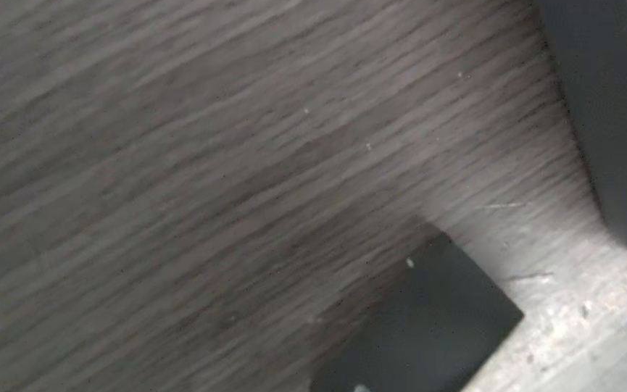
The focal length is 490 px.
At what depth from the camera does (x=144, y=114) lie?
0.343 ft

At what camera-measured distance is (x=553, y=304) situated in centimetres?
11.4

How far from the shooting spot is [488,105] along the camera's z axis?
0.348 feet

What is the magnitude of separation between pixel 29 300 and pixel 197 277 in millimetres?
32

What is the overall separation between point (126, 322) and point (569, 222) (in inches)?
4.02

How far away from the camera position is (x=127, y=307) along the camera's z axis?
0.362ft

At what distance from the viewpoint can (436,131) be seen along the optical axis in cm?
10.7

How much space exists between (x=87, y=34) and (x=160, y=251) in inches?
1.69

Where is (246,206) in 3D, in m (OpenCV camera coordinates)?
(-0.013, 0.002, 0.108)

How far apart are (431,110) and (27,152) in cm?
8.2

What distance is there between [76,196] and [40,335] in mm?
28

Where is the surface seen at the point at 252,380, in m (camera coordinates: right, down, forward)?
(-0.012, 0.038, 0.114)

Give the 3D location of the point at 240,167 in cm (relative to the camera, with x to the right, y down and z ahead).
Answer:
(-1.5, -0.6, 10.7)

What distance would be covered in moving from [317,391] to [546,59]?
0.286 feet

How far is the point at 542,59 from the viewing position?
0.105 meters

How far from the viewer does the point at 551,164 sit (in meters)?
0.108

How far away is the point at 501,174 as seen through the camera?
10.8 centimetres

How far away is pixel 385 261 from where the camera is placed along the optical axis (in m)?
0.111
